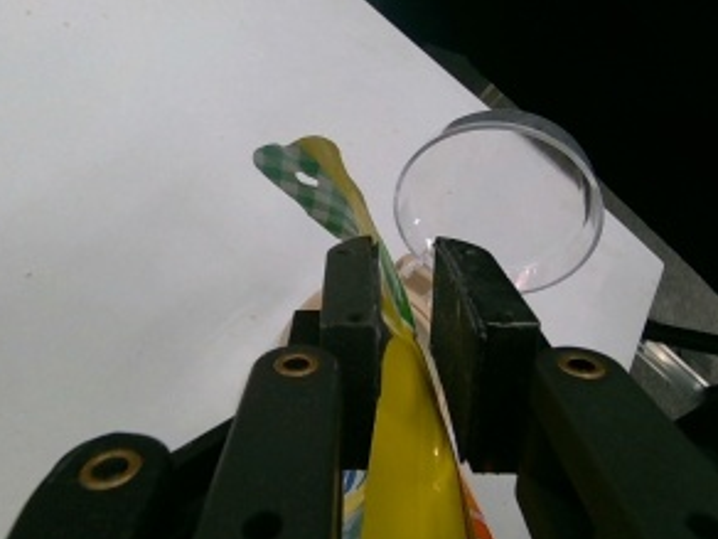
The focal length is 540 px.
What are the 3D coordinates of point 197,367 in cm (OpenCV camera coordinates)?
(-8.6, 5.2, 28.2)

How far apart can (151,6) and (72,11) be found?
0.052 meters

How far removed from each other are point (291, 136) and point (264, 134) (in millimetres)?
19

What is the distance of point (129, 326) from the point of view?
27.7 centimetres

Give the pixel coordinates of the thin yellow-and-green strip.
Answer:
[387, 350]

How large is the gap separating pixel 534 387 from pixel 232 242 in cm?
26.8

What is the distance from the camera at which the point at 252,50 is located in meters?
0.391

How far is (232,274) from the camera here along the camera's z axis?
1.026 ft

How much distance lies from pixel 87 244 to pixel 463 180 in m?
0.203

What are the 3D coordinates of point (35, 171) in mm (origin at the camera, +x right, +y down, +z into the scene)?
(-178, -54, 291)

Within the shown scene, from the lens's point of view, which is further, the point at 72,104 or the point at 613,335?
the point at 613,335

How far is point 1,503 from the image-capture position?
22.5 cm

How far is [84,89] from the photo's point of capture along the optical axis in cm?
32.4

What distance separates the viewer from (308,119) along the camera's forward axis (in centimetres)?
38.5

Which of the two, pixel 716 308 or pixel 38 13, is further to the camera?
pixel 716 308

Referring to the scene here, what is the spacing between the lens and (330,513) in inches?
2.02

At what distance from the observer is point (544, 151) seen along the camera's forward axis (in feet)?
0.623

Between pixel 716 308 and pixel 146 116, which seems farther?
pixel 716 308
